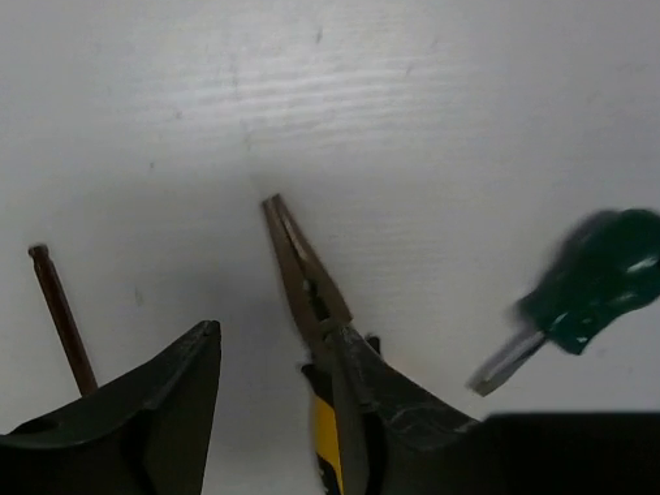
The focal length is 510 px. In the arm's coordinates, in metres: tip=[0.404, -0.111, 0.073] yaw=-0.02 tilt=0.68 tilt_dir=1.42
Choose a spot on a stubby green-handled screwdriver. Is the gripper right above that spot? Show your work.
Stubby green-handled screwdriver: pixel (621, 259)
Where the gripper would land: (266, 292)
Error right in the picture ≈ 0.125 m
Error up in the picture ≈ 0.015 m
Picture right, in the arm's axes = (cos(yaw), sin(yaw)) = (cos(-0.02), sin(-0.02)) = (1.000, -0.020)
Picture up, in the arm's axes = (-sin(yaw), cos(yaw)) = (0.020, 1.000)
Move = error right × picture right + error up × picture up = 0.125 × (1.000, -0.020) + 0.015 × (0.020, 1.000) = (0.125, 0.012) m
New position = tip + move = (0.404, -0.111) + (0.125, 0.012) = (0.529, -0.099) m
Distance to move = √(0.125² + 0.012²) = 0.126 m
Lined up (within 0.02 m)? 0.126 ≥ 0.02, so no
